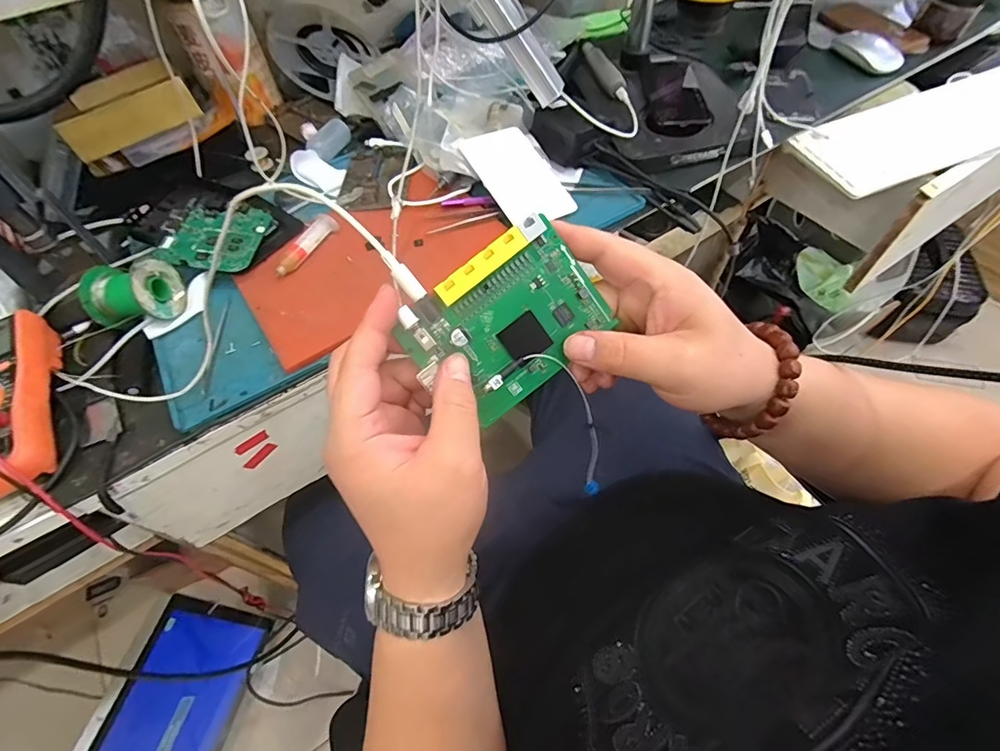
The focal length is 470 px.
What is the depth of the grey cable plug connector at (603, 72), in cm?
68.9
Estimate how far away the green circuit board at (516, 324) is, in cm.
27.0
